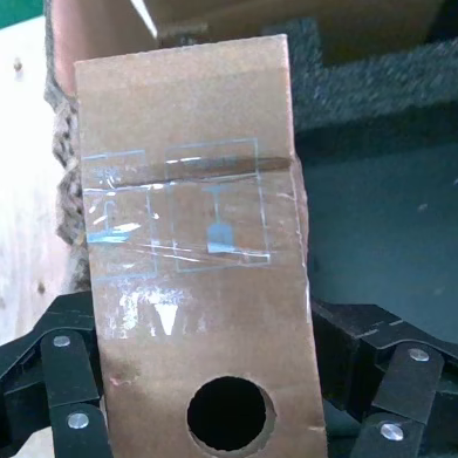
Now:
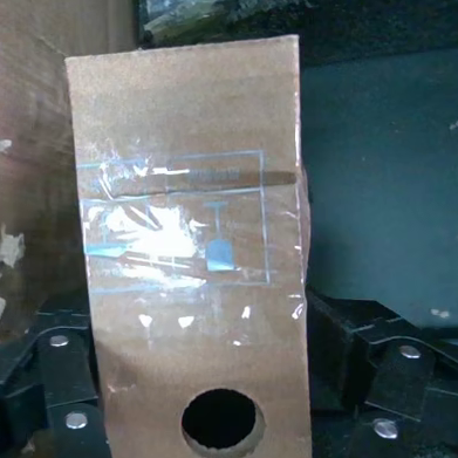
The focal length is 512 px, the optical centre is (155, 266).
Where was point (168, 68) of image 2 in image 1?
moved
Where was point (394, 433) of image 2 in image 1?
on the gripper
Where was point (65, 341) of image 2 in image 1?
on the gripper
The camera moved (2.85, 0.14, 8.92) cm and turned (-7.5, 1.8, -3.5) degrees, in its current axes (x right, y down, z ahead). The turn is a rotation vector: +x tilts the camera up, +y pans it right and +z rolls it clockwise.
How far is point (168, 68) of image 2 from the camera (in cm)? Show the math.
Same point in image 1: it moved, so can't triangulate
Depth ≈ 12.2 cm
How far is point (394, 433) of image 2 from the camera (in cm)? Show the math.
Same point in image 1: it moves with the camera, so can't triangulate
Depth ≈ 9.0 cm
